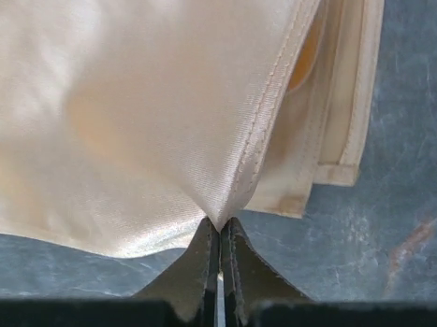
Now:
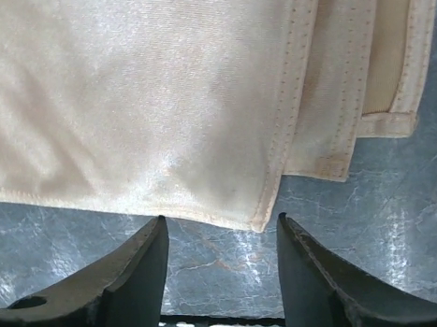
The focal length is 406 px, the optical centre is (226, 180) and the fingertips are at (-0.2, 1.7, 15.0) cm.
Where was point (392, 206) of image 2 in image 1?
[339, 248]
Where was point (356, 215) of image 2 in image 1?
[309, 254]
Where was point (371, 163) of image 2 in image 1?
[323, 207]
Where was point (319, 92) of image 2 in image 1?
[287, 142]
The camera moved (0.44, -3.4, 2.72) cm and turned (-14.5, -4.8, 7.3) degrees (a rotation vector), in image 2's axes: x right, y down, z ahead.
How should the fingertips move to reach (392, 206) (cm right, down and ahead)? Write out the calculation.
In image 1: (339, 248)
Lens distortion: small
Without the rotation = (339, 248) rotated by (14.5, 4.8, -7.3) degrees = (377, 128)
Disparity in y = 128 - 206 = -78 px
Pixels from centre = 128 - 180 = -52 px
Depth = (focal length * move down - pixels from centre * move ahead) / disparity = (406 * (-3.4) - (-52) * 2.72) / (-78) = (-1380.4 - (-141.44)) / (-78) = -1238.96 / (-78) = 15.9 cm
Right of the camera = (x - centre x) * depth / focal length = (392 - 226) * 15.9 / 406 = 6.5 cm
Down from the camera = (y - centre y) * depth / focal length = (206 - 180) * 15.9 / 406 = 1.0 cm
From the fingertips = (right, down, depth) - fingertips = (6.5, 1.0, 15.9) - (-0.2, 1.7, 15.0) = (6.7, -0.7, 0.9) cm
If I closed now, would that point be between the fingertips? no
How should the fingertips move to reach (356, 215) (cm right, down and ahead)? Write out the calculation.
In image 1: (309, 254)
Lens distortion: small
Without the rotation = (309, 254) rotated by (14.5, 4.8, -7.3) degrees = (346, 138)
Disparity in y = 138 - 215 = -77 px
Pixels from centre = 138 - 180 = -42 px
Depth = (focal length * move down - pixels from centre * move ahead) / disparity = (406 * (-3.4) - (-42) * 2.72) / (-77) = (-1380.4 - (-114.24)) / (-77) = -1266.16 / (-77) = 16.4 cm
Right of the camera = (x - centre x) * depth / focal length = (356 - 226) * 16.4 / 406 = 5.3 cm
Down from the camera = (y - centre y) * depth / focal length = (215 - 180) * 16.4 / 406 = 1.4 cm
From the fingertips = (right, down, depth) - fingertips = (5.3, 1.4, 16.4) - (-0.2, 1.7, 15.0) = (5.5, -0.3, 1.4) cm
If I closed now, would that point be between the fingertips? no
